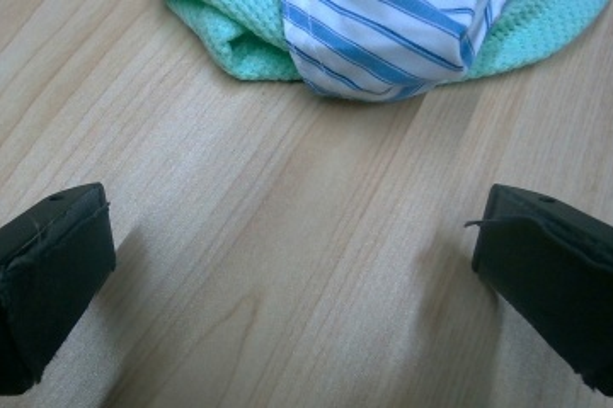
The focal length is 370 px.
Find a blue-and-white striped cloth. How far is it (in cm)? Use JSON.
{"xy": [377, 48], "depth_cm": 9.3}
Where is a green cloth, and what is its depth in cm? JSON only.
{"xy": [237, 26], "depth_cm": 11.0}
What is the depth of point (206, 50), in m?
0.12
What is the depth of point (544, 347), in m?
0.09
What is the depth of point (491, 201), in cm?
8.1
